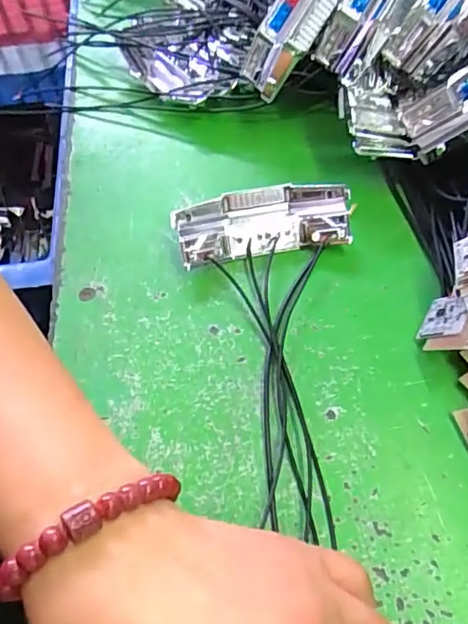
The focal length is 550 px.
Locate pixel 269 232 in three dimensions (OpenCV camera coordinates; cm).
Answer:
(2.0, -4.5, 31.7)

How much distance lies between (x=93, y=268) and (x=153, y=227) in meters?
0.04

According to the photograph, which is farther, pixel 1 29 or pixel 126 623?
pixel 1 29

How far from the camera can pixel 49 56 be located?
2.860 ft

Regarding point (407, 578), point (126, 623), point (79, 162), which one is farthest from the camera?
point (79, 162)

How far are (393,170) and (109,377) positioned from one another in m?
0.22

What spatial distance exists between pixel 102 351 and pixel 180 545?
0.14 m

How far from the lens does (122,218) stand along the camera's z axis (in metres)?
0.35

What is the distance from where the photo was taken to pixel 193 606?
15.7cm

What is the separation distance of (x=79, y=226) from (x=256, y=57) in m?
0.15

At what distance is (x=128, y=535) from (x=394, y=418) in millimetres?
145

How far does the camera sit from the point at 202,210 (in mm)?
320

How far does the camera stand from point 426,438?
10.03 inches

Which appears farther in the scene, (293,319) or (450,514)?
(293,319)

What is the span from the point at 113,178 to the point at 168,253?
81 mm

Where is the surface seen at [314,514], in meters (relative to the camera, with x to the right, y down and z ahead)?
(0.035, 0.089, 0.237)

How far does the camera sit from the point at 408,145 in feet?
1.04

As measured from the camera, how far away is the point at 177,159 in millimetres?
374

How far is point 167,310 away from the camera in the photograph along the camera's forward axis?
309 mm

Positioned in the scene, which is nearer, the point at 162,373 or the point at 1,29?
the point at 162,373

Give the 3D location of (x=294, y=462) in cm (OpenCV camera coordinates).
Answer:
(2.8, 7.0, 25.2)

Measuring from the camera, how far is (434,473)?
245 millimetres

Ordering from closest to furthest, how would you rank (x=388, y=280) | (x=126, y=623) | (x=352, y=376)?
(x=126, y=623), (x=352, y=376), (x=388, y=280)
